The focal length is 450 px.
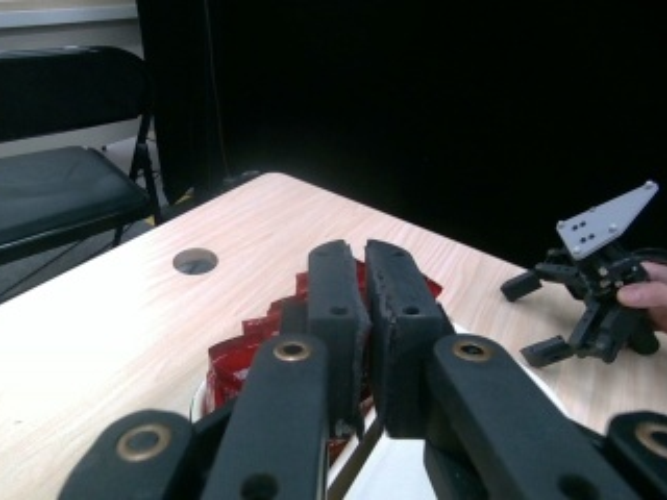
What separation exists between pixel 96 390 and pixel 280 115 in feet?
3.850

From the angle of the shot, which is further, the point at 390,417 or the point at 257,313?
the point at 257,313

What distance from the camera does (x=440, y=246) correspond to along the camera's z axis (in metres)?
0.598

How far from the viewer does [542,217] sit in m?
1.056

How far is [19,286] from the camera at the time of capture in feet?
4.450

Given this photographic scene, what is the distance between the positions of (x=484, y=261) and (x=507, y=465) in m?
0.561

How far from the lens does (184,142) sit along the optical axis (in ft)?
5.428

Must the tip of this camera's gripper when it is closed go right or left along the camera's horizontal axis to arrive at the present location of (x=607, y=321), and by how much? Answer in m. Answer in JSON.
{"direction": "right", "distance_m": 0.229}

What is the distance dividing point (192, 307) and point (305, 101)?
100.2 cm

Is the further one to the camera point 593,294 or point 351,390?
point 593,294

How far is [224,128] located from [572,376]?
140.8 cm

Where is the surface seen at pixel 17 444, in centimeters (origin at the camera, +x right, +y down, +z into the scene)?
(-22.2, 13.7, 30.6)

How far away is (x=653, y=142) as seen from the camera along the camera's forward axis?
2.866ft

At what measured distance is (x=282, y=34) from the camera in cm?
126.4

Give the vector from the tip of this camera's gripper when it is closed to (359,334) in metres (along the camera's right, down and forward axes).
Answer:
(0.000, 0.008, -0.032)

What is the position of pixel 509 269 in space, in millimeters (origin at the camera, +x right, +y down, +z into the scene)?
(219, 25, 575)

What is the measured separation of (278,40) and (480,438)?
138.7cm

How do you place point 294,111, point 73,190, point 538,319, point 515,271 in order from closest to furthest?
point 538,319
point 515,271
point 73,190
point 294,111

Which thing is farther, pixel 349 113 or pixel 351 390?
pixel 349 113

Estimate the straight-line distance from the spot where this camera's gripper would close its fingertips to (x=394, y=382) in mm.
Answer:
37

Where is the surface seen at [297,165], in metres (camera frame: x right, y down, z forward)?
(-0.118, -0.271, 1.448)

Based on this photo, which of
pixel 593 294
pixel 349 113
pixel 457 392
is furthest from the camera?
pixel 349 113

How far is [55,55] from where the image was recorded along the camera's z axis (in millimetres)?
757

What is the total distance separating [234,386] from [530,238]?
103.6cm

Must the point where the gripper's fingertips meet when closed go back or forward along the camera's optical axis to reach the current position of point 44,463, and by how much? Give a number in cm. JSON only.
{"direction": "forward", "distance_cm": 18.4}

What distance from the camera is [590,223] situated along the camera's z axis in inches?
16.13

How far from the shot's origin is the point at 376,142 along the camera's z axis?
1234mm
